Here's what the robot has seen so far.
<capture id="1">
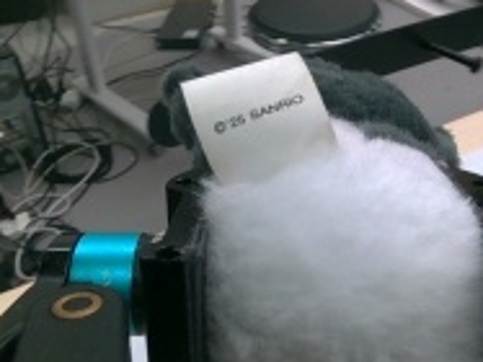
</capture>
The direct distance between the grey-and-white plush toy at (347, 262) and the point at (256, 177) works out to 0.020 metres.
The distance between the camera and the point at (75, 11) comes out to 1.687 metres.
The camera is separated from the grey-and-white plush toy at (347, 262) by 0.078 metres.
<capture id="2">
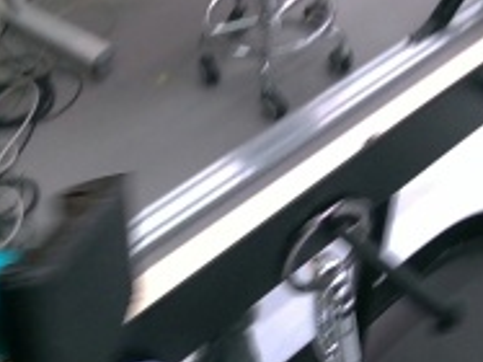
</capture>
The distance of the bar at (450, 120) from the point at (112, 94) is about 1.375 metres.
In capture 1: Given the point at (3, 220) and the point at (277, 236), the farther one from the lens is the point at (3, 220).
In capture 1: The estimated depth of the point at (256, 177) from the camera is 0.089 metres.
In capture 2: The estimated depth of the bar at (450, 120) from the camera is 0.155 metres.
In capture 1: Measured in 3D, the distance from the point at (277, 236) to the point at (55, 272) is 0.033 metres.
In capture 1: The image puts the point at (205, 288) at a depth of 0.083 metres.
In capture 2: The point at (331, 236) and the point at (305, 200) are 0.019 metres apart.
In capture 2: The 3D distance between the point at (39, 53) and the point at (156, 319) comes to 1.615 metres.
